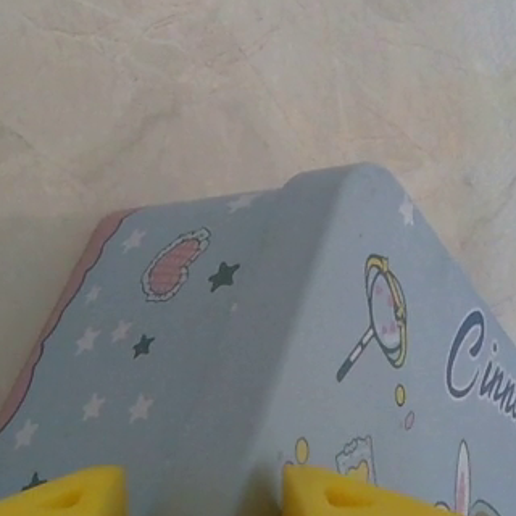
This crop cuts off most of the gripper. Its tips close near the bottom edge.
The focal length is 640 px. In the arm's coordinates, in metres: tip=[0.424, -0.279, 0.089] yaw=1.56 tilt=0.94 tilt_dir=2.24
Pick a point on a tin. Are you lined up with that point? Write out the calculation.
Tin: pixel (303, 323)
Going straight down, the gripper lands at: (202, 499)
Error right in the image ≈ 0.014 m
Error up in the image ≈ 0.026 m
Image right, in the arm's axes = (cos(yaw), sin(yaw)) = (cos(1.56), sin(1.56)) = (0.011, 1.000)
Image up, in the arm's axes = (-sin(yaw), cos(yaw)) = (-1.000, 0.011)
Move = error right · image right + error up · image up = 0.014 · (0.011, 1.000) + 0.026 · (-1.000, 0.011) = (-0.026, 0.014) m
Target = tip + move = (0.424, -0.279) + (-0.026, 0.014) = (0.398, -0.265) m
Length of the move = √((-0.026)² + 0.014²) = 0.030 m
Lined up (within 0.02 m)? 0.030 ≥ 0.02, so no
